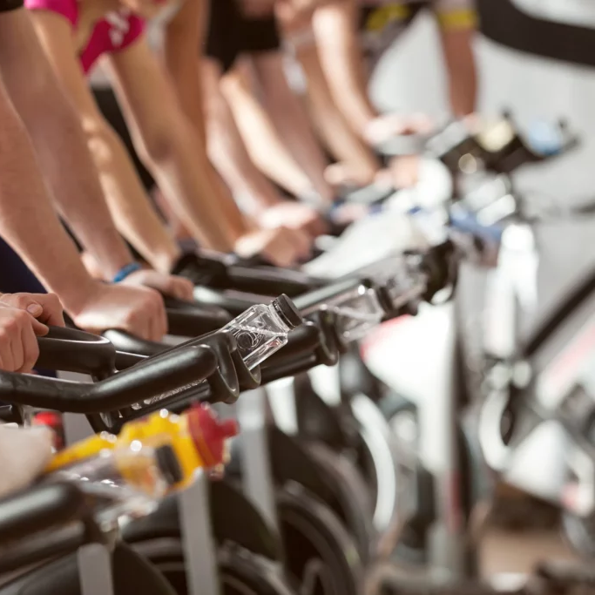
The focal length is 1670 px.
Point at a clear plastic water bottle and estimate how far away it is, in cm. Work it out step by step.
Pixel: (145, 460)
Endpoints: (50, 478), (237, 430)
Span in the image = √((237 − 50)² + (478 − 430)²) = 193 px
Actual span ≈ 16.4 cm
Distance from the camera = focal length × actual span ÷ span in the image = 1670 × 16.4 ÷ 193 = 141.9 cm
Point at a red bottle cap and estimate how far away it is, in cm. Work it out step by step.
Pixel: (210, 434)
Endpoints: (199, 405), (221, 463)
Span in the image = √((221 − 199)² + (463 − 405)²) = 62 px
Actual span ≈ 5.4 cm
Distance from the camera = focal length × actual span ÷ span in the image = 1670 × 5.4 ÷ 62 = 145.5 cm
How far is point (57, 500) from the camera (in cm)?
126.9
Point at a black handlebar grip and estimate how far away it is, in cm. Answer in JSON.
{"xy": [90, 395], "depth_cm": 168.2}
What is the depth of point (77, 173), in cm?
249.5
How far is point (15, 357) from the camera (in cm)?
178.3
